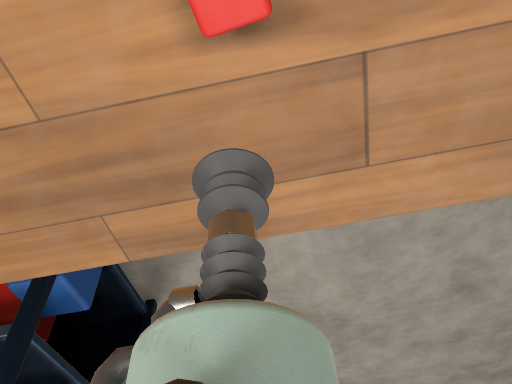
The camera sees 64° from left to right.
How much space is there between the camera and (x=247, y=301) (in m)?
0.071

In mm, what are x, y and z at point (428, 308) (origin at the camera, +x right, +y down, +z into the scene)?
(924, 624, 2199)

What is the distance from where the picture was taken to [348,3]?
361 mm

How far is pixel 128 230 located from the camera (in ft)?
1.746

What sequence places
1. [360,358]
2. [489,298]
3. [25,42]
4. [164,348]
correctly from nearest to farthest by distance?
1. [164,348]
2. [25,42]
3. [489,298]
4. [360,358]

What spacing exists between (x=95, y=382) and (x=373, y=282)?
207.3 cm

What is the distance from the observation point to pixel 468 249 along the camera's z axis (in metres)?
1.889

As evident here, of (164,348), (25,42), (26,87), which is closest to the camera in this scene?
(164,348)

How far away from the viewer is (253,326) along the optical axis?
0.220 feet

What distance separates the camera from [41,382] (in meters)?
1.309

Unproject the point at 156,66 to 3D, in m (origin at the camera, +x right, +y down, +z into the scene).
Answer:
(-0.094, -0.119, 0.390)

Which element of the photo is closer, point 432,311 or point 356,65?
point 356,65

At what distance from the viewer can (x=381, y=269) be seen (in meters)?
1.956

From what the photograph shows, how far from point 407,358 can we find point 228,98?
261.5cm

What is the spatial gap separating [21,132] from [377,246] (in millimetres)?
1649

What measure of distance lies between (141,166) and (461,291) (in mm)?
2097

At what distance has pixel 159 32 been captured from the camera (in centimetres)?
36.9

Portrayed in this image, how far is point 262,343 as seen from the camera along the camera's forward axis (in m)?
0.065

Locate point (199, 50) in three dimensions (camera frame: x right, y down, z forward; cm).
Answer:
(-5.3, -13.2, 38.2)

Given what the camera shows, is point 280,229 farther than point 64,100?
Yes

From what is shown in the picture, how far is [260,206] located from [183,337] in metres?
0.051

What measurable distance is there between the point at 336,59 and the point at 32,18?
10.82 inches

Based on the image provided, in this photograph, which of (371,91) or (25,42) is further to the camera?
(371,91)
